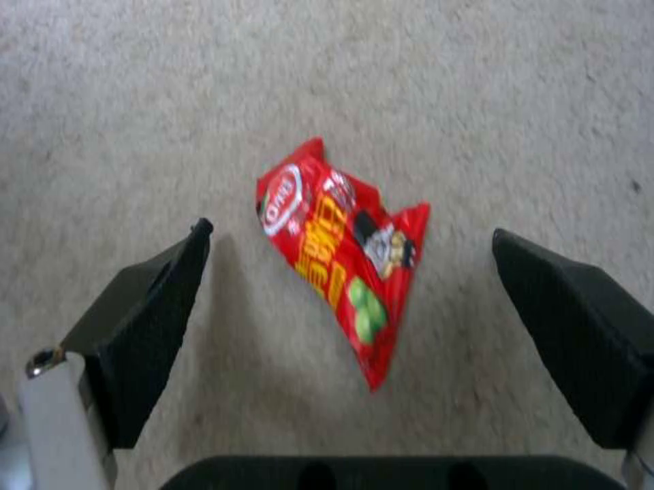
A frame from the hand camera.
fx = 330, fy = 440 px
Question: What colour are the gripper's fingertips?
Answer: Black

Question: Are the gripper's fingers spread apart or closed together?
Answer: Spread apart

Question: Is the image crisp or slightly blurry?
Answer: Slightly blurry

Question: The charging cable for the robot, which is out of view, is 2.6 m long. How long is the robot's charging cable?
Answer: The robot's charging cable is 2.6 m long.

Question: Give me the depth of the point at 127,38. Round it.
Answer: 6in

